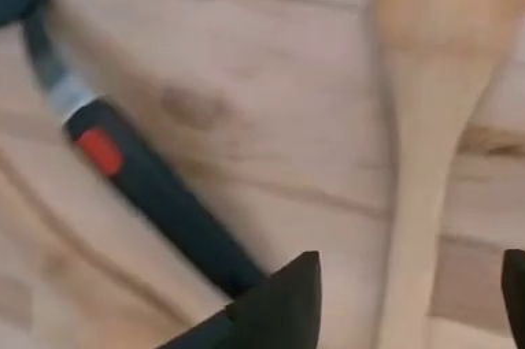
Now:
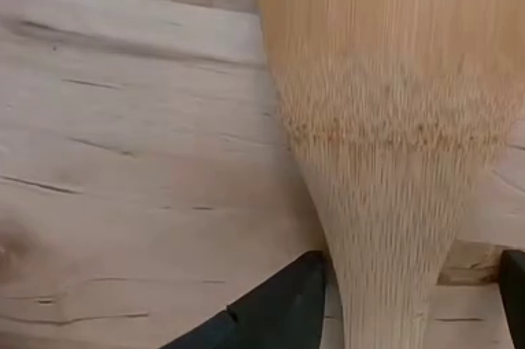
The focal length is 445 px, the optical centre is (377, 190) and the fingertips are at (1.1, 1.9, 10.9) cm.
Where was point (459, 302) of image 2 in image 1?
[474, 166]
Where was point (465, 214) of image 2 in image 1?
[477, 102]
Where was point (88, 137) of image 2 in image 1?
[270, 47]
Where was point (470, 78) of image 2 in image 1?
[485, 14]
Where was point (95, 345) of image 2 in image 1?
[254, 176]
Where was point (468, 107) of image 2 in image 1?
[482, 31]
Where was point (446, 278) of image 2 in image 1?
[466, 148]
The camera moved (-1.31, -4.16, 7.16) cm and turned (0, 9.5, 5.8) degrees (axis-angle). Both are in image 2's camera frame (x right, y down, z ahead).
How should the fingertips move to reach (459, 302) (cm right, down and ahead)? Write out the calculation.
Same point in image 1: (474, 166)
Lens distortion: small
With the camera's turn undone = (474, 166) rotated by (0, -9.5, -5.8) degrees = (396, 161)
Shift in y = 161 - 302 = -141 px
Pixels from centre = 161 - 190 = -29 px
Depth = (focal length * move down - pixels from centre * move ahead) / shift = (445 * (-4.16) - (-29) * 7.16) / (-141) = (-1851.2 - (-207.64)) / (-141) = -1643.56 / (-141) = 11.7 cm
Right of the camera = (x - centre x) * depth / focal length = (459 - 377) * 11.7 / 445 = 2.2 cm
Down from the camera = (y - centre y) * depth / focal length = (302 - 190) * 11.7 / 445 = 2.9 cm
Offset = (right, down, depth) - fingertips = (2.2, 2.9, 11.7) - (1.1, 1.9, 10.9) = (1.1, 1.0, 0.8) cm
Would the fingertips close on that exact spot? maybe
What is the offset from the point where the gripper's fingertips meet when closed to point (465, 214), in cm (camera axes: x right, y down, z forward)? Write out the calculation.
Same point in image 1: (477, 102)
Lens distortion: small
With the camera's turn undone = (477, 102) rotated by (0, -9.5, -5.8) degrees = (393, 98)
Shift in y = 98 - 214 = -116 px
Pixels from centre = 98 - 190 = -92 px
Depth = (focal length * move down - pixels from centre * move ahead) / shift = (445 * (-4.16) - (-92) * 7.16) / (-116) = (-1851.2 - (-658.72)) / (-116) = -1192.48 / (-116) = 10.3 cm
Right of the camera = (x - centre x) * depth / focal length = (465 - 377) * 10.3 / 445 = 2.0 cm
Down from the camera = (y - centre y) * depth / focal length = (214 - 190) * 10.3 / 445 = 0.6 cm
Offset = (right, down, depth) - fingertips = (2.0, 0.6, 10.3) - (1.1, 1.9, 10.9) = (0.9, -1.3, -0.6) cm
Would the fingertips close on that exact spot? maybe
